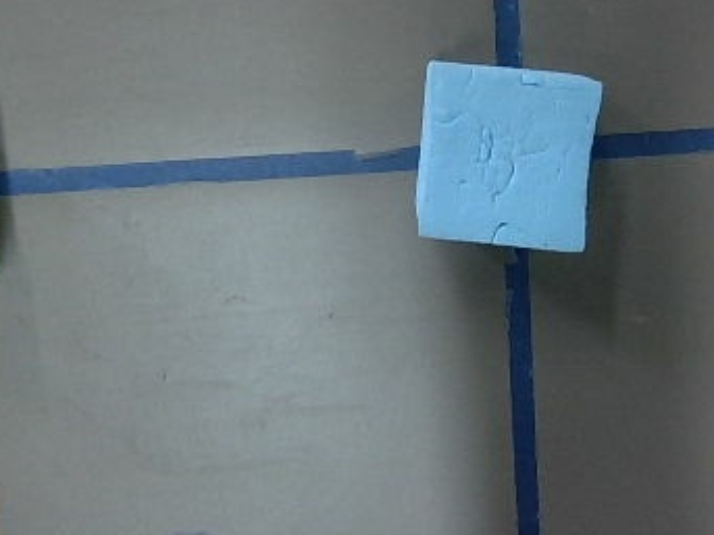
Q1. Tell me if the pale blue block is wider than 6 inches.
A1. No

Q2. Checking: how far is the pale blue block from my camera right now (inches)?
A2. 13.0

